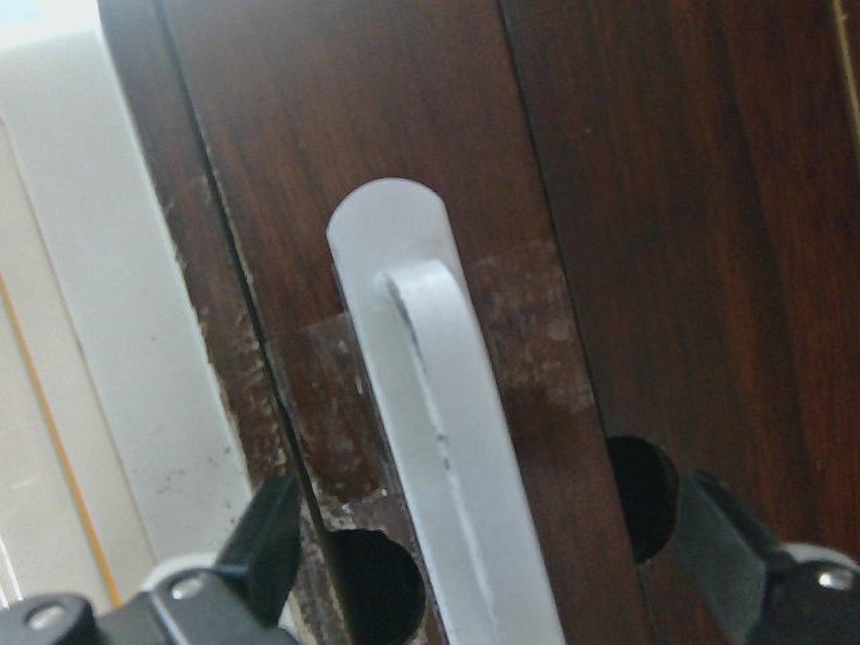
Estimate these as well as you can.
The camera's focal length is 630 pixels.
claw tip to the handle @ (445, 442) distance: 0.036 metres
